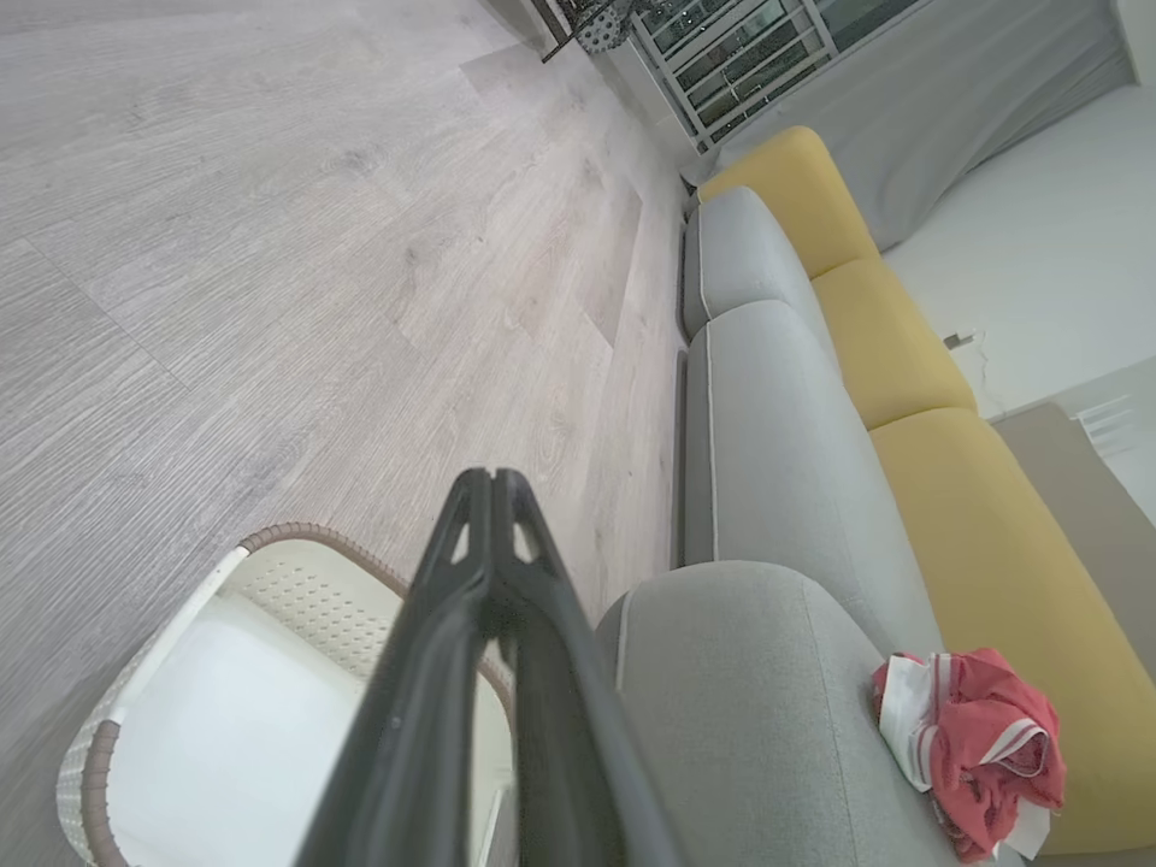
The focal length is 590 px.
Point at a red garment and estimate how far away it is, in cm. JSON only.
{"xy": [989, 738], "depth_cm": 49.9}
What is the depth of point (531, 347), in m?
1.139
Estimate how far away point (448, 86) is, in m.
1.370
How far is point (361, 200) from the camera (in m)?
0.908
